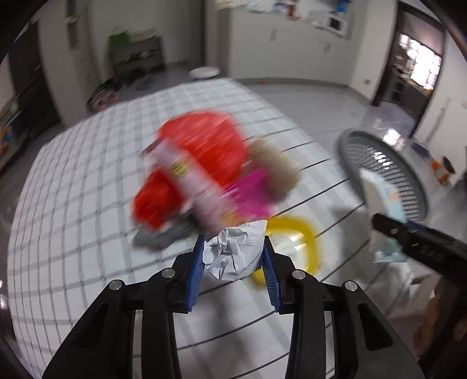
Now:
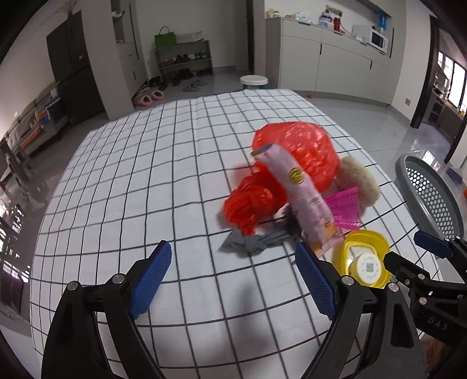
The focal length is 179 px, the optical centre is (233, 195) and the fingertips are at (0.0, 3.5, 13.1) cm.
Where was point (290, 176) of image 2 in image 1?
[172, 172]
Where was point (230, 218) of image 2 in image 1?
[137, 216]
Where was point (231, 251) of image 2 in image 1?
[144, 246]
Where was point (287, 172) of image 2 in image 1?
[170, 167]
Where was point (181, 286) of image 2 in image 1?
[104, 282]
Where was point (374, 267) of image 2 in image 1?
[298, 255]
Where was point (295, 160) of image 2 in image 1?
[185, 153]
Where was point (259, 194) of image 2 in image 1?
[158, 190]
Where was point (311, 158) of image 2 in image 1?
[207, 148]
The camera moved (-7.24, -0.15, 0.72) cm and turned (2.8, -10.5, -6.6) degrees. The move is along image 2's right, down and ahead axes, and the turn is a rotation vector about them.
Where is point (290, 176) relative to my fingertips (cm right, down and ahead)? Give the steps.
Same point in image 1: (172, 172)
Lens distortion: small
Corrected for the turn = (172, 172) rotated by (-2.8, 10.5, 6.6) degrees = (209, 177)
Shift in x = 209 - 290 = -81 px
Pixels from centre = 209 - 233 = -24 px
Depth = (focal length * move right - pixels from centre * move ahead) / shift = (179 * (-7.24) - (-24) * 0.72) / (-81) = (-1295.96 - (-17.28)) / (-81) = -1278.68 / (-81) = 15.8 cm
Right of the camera ≈ 5.2 cm
Down from the camera ≈ -1.7 cm
From the fingertips = (right, down, depth) - fingertips = (5.2, -1.7, 15.8) - (0.0, 3.5, 13.1) = (5.2, -5.2, 2.7) cm
Between the fingers? no
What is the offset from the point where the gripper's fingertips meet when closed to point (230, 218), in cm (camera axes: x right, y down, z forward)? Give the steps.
Same point in image 1: (137, 216)
Lens distortion: too large to triangulate
Estimated depth ≈ 18.8 cm
Right of the camera = (x - centre x) * depth / focal length = (230 - 233) * 18.8 / 179 = -0.3 cm
Down from the camera = (y - centre y) * depth / focal length = (218 - 195) * 18.8 / 179 = 2.4 cm
From the fingertips = (right, down, depth) - fingertips = (-0.3, 2.4, 18.8) - (0.0, 3.5, 13.1) = (-0.3, -1.1, 5.7) cm
Between the fingers? no
